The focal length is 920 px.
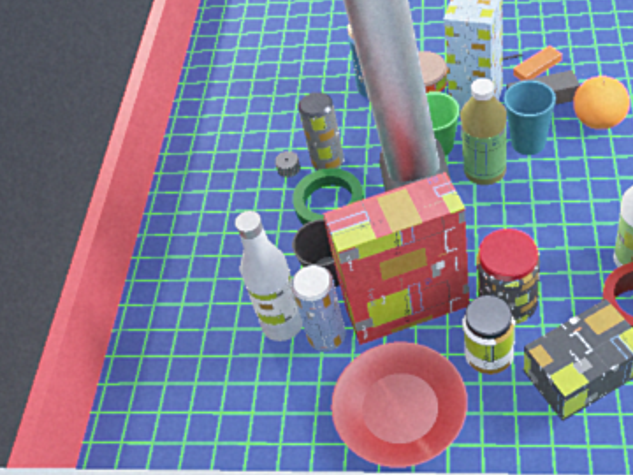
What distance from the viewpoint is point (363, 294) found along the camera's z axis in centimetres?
117.1

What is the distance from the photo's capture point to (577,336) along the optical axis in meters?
1.139

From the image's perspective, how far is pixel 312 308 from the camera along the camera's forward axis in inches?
46.19

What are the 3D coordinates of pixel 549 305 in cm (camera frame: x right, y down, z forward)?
(31.8, 9.2, 125.0)

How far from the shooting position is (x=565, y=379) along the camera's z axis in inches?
43.64

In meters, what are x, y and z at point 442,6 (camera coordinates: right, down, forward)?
(0.232, -0.425, 1.660)

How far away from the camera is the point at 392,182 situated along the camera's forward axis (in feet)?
3.959

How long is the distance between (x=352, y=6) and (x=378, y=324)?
45.1cm

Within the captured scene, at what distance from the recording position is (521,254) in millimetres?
1164

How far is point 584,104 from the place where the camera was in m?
1.381

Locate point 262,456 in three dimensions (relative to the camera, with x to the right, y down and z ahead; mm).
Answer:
(-67, 276, 1186)

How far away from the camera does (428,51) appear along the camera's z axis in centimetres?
154.0

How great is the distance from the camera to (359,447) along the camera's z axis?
1.153 metres
